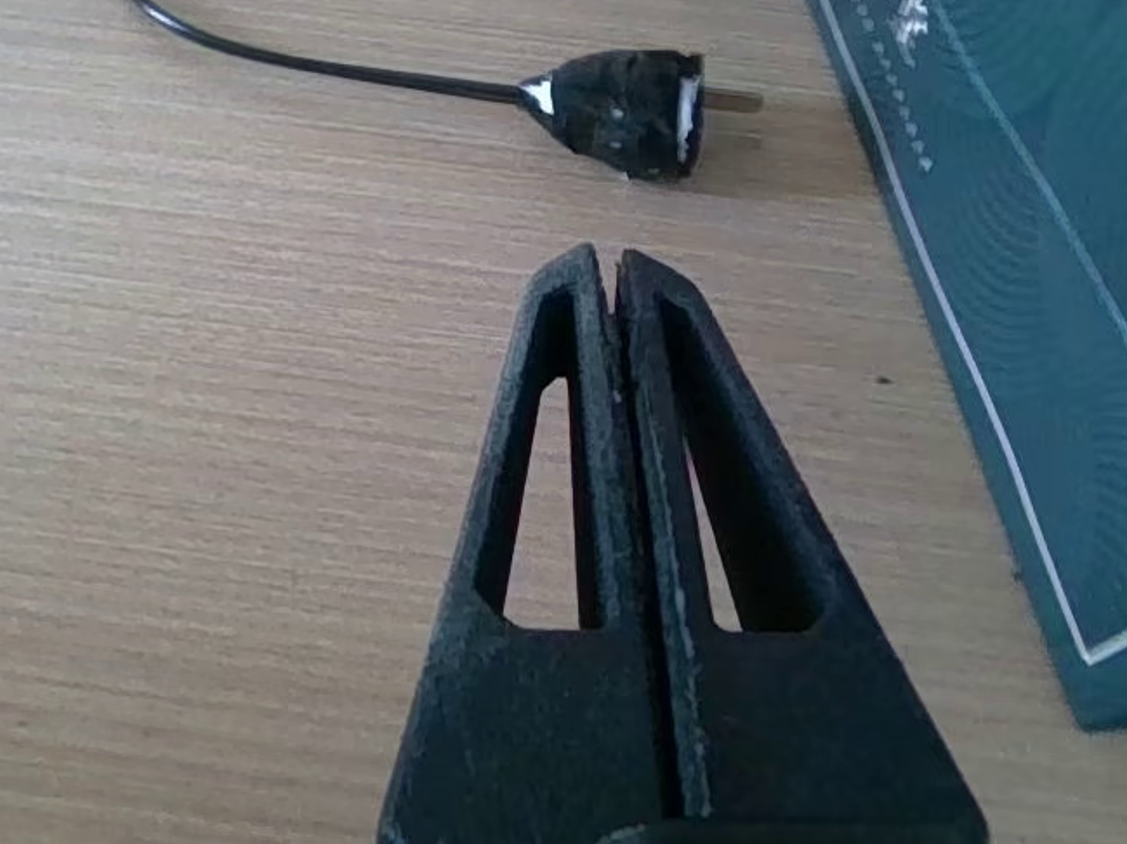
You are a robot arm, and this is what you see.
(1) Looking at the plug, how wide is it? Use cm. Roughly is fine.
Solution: 3
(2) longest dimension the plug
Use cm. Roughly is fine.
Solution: 5
